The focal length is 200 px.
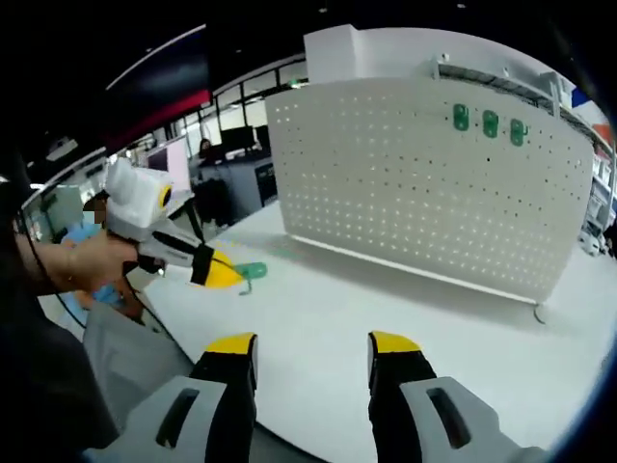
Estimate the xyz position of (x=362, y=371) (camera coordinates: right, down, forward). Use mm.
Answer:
(69, 184, 235)

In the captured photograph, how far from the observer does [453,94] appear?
0.19m

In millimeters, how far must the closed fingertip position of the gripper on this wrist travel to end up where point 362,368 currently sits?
177

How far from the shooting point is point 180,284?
0.42m

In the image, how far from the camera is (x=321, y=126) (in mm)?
350

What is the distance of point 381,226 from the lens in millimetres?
390

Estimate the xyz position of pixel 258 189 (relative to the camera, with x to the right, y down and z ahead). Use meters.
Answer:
(-0.630, -0.586, 2.304)

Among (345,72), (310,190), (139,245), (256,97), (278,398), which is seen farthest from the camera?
(256,97)

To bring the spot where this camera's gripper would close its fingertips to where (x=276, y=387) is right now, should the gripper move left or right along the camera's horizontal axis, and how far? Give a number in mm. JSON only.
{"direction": "left", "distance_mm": 61}

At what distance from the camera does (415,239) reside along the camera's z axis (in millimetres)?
359

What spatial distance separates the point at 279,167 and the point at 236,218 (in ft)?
8.02

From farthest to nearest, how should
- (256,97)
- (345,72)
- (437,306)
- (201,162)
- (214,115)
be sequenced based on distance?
(214,115) > (256,97) > (201,162) > (345,72) > (437,306)

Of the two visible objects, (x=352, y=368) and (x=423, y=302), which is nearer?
(x=352, y=368)

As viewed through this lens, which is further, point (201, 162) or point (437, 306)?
point (201, 162)

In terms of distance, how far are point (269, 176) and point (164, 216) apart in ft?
7.77

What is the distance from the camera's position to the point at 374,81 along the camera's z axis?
0.25m

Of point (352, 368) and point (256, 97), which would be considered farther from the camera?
point (256, 97)

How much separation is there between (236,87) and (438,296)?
5157 millimetres

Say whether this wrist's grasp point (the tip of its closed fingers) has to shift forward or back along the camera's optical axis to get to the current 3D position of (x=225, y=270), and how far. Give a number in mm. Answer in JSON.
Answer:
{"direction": "forward", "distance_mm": 91}

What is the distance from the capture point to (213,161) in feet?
8.39

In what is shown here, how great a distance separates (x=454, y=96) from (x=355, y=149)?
0.21 metres

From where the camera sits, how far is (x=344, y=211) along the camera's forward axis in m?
0.42

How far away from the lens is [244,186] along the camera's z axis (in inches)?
92.76

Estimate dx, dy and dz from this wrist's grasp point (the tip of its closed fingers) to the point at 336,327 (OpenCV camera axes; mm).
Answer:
(28, 87, 179)

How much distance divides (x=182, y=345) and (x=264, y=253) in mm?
300

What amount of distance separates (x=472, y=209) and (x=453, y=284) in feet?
0.54

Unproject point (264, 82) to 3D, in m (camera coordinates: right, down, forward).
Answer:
(-0.968, -3.178, 3.163)
